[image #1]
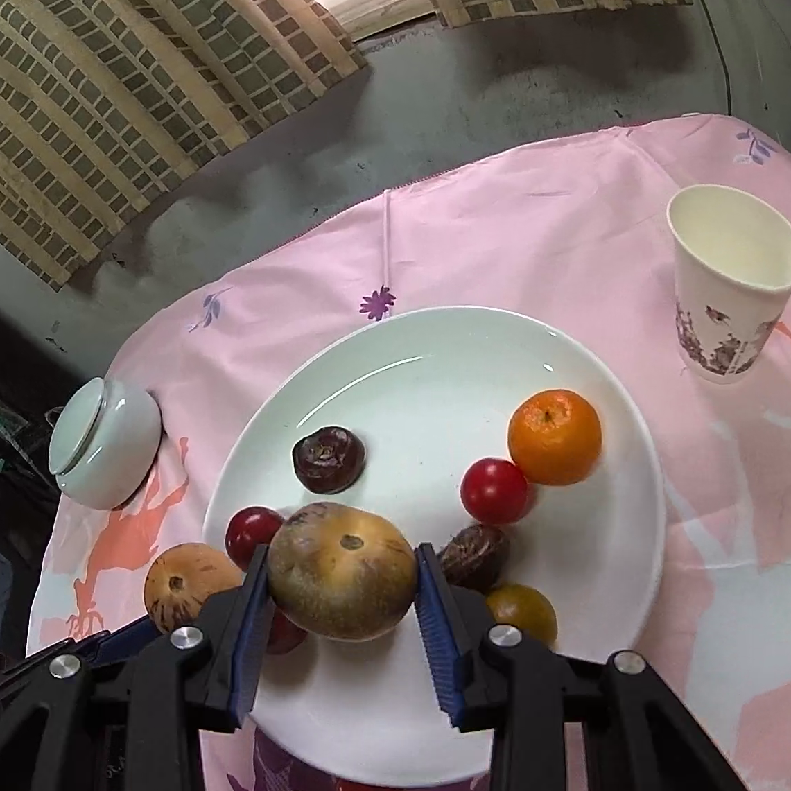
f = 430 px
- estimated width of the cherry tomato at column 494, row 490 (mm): 31
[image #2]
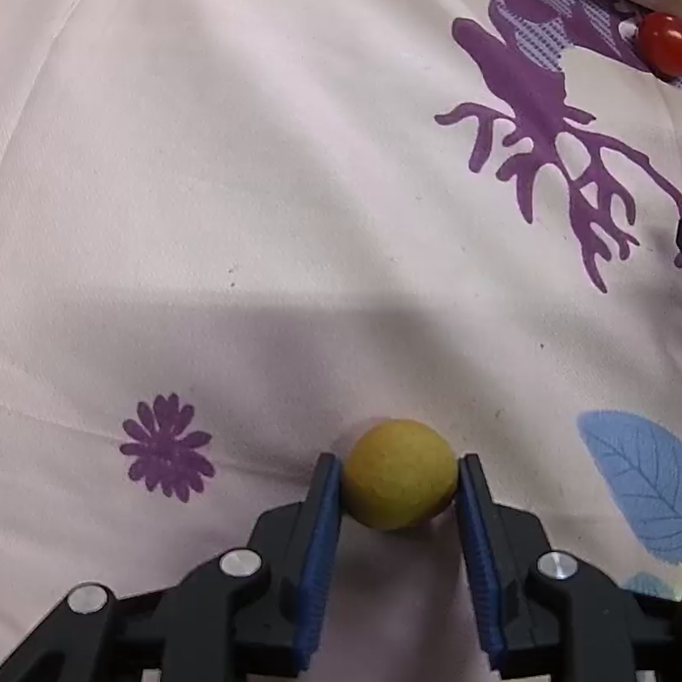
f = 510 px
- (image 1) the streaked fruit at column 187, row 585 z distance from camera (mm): 144
